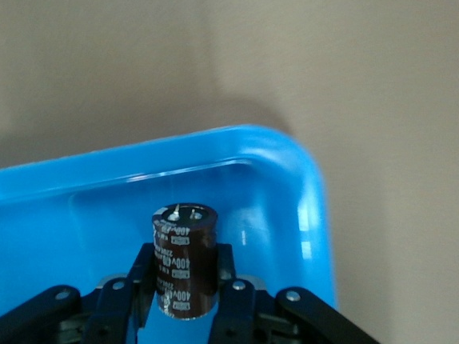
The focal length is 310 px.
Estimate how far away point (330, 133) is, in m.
0.17
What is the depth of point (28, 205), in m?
0.18
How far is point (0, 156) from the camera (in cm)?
17.3
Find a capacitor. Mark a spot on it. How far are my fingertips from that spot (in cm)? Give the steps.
Where the fingertips would meet: at (186, 272), depth ≈ 16.4 cm
Capacitor: at (184, 256), depth ≈ 12.7 cm
Ahead = object depth − fingertip depth = 12.7 − 16.4 = -3.7 cm
Right of the fingertips ≈ 0.2 cm
Down from the fingertips ≈ -2.1 cm
Straight-line distance = √(ahead² + right² + down²) = √((-3.7)² + 0.2² + (-2.1)²) = 4.3 cm
